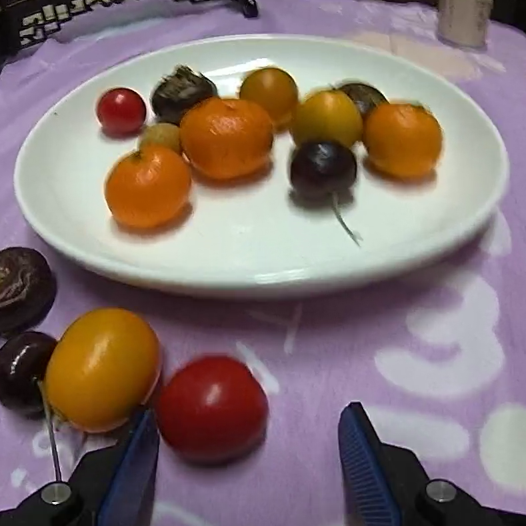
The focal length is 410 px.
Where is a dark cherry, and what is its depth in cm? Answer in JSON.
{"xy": [17, 369], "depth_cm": 12.0}
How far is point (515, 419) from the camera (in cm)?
11.6
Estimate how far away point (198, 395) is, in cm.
10.8
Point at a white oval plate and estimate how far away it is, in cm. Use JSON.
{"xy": [247, 242], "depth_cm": 16.8}
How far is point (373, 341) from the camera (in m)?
0.143
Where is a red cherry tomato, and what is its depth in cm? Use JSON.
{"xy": [210, 408], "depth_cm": 10.6}
